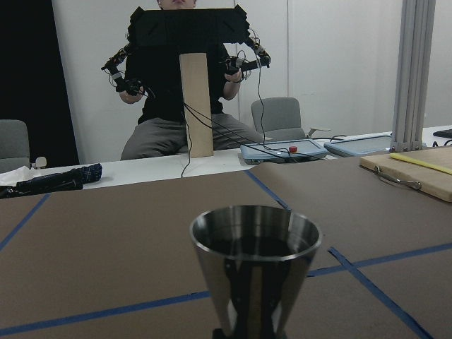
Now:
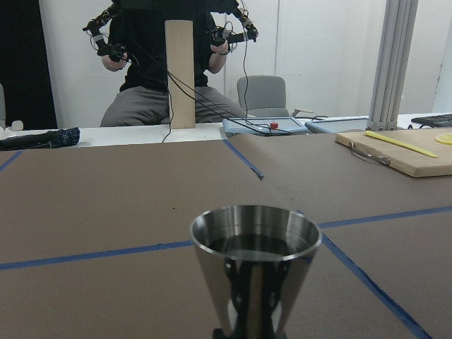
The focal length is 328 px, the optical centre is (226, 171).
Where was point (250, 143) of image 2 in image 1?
[272, 173]
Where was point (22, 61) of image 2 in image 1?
[44, 99]
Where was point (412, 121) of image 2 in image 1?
[434, 134]
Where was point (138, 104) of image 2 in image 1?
[156, 135]
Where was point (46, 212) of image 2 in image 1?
[76, 261]
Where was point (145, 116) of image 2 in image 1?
[164, 147]
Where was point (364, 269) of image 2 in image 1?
[412, 314]
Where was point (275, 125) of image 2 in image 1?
[294, 149]
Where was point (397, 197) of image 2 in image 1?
[435, 226]
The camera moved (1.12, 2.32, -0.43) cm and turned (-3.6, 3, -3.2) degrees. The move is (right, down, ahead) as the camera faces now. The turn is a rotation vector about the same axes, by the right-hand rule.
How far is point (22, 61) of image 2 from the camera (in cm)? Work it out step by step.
In image 1: (44, 99)
Lens distortion: small
With the camera's turn undone = (44, 99) rotated by (3.6, -3, 3.2) degrees = (23, 63)
Shift in y = 63 - 61 = 2 px, too small to triangulate
Estimated depth ≈ 208.4 cm
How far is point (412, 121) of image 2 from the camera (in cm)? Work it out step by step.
In image 1: (434, 134)
Lens distortion: small
With the camera's turn undone = (434, 134) rotated by (3.6, -3, 3.2) degrees = (414, 125)
Shift in y = 125 - 121 = 4 px, too small to triangulate
Estimated depth ≈ 148.1 cm
